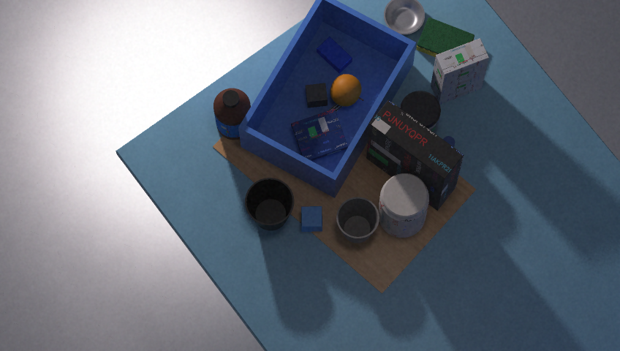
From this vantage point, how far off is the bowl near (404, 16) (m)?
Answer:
3.60 m.
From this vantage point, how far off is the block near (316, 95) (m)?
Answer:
3.51 m.
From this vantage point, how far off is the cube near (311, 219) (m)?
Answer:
3.45 m.
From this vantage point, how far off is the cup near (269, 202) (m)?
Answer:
3.49 m.
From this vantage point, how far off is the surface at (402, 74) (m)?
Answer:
3.50 m.
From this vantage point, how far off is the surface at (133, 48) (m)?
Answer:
4.50 m.
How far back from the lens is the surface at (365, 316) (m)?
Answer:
3.44 m.
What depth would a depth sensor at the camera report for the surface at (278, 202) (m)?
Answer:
3.49 m.
